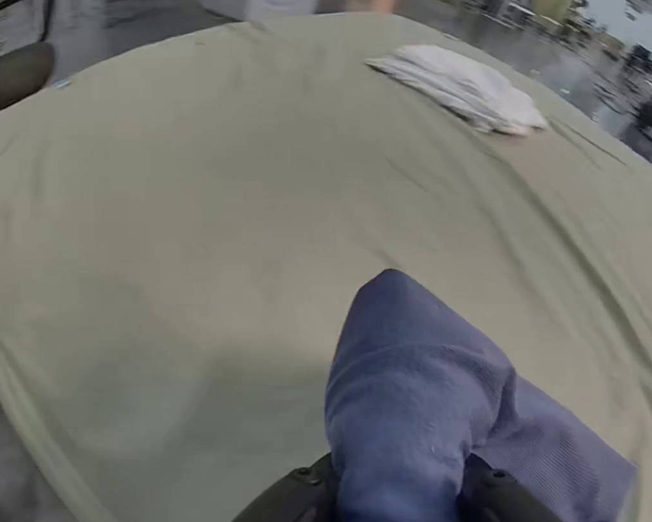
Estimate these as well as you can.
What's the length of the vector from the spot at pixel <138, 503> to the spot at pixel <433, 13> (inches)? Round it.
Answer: Roughly 192 in.
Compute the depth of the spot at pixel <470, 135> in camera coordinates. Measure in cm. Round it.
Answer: I'd estimate 45 cm.
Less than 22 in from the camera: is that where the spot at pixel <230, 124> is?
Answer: Yes.
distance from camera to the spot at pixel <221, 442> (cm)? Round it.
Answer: It's 18 cm away.
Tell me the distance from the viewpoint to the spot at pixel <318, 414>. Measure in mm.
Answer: Roughly 197 mm from the viewpoint.
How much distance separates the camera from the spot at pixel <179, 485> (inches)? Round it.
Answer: Looks like 6 in.
